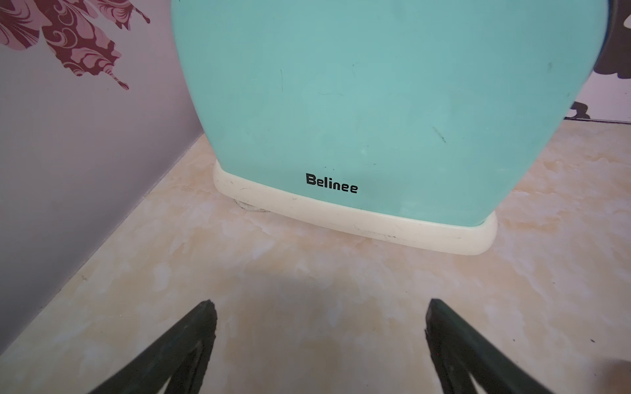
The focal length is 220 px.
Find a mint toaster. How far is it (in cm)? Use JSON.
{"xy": [375, 102], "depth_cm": 11.5}
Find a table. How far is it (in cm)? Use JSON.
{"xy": [308, 273], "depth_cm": 18.7}
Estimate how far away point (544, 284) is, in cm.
18.0
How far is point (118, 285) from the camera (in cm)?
18.3
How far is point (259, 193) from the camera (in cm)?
20.9
